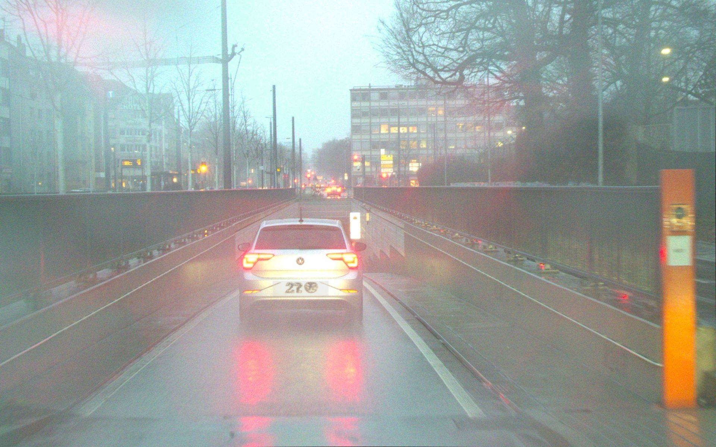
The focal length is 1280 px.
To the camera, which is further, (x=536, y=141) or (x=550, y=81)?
(x=550, y=81)

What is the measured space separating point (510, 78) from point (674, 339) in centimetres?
5967

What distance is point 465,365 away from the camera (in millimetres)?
12513

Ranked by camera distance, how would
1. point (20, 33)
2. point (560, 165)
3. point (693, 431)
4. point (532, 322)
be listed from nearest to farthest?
1. point (693, 431)
2. point (532, 322)
3. point (20, 33)
4. point (560, 165)

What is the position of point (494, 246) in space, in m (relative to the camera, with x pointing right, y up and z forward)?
(2.19, -0.42, 20.09)

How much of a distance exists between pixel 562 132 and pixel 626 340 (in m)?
40.2

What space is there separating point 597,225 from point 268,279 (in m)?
5.32

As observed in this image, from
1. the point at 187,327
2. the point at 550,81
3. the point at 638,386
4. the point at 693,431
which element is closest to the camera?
the point at 693,431

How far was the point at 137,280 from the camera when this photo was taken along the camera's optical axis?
16.2 metres

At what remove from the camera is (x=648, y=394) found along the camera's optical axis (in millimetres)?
9692

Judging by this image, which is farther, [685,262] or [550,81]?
[550,81]

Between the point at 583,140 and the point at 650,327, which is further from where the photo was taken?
the point at 583,140

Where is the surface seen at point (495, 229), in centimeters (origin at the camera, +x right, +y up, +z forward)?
(223, -16, 2046)

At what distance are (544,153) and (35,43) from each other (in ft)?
125

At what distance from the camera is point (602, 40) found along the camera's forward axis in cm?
6681

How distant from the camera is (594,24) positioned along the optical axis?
66700 millimetres

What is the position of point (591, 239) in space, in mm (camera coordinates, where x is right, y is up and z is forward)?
(2352, -200, 12732)

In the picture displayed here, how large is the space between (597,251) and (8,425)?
21.2 ft

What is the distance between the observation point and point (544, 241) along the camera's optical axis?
620 inches

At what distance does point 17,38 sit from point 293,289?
689cm

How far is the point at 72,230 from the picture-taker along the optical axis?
43.9 ft

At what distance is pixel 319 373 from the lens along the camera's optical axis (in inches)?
648

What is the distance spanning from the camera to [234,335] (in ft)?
53.3
